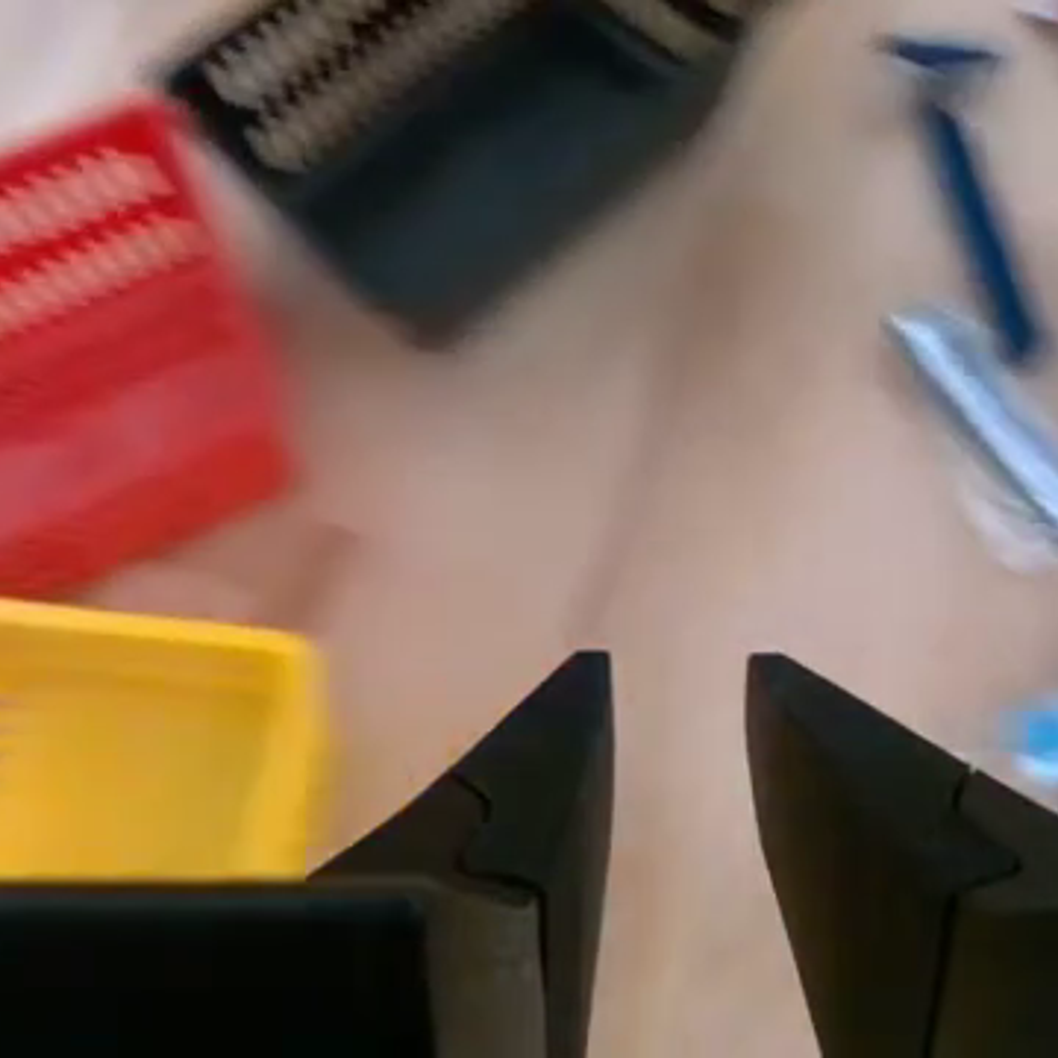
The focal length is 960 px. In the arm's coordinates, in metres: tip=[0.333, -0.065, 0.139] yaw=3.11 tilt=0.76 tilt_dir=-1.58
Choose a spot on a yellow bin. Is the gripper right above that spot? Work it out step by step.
Yellow bin: at (36, 739)
Going straight down, the gripper lands at: (652, 838)
Error right in the picture ≈ -0.166 m
Error up in the picture ≈ 0.026 m
Picture right, in the arm's axes = (cos(yaw), sin(yaw)) = (cos(3.11), sin(3.11)) = (-1.000, 0.032)
Picture up, in the arm's axes = (-sin(yaw), cos(yaw)) = (-0.032, -1.000)
Move = error right * picture right + error up * picture up = -0.166 * (-1.000, 0.032) + 0.026 * (-0.032, -1.000) = (0.165, -0.031) m
New position = tip + move = (0.333, -0.065) + (0.165, -0.031) = (0.498, -0.096) m
Length of the move = sqrt(0.165^2 + (-0.031)^2) = 0.168 m
Lined up (within 0.02 m)? 0.168 >= 0.02, so no
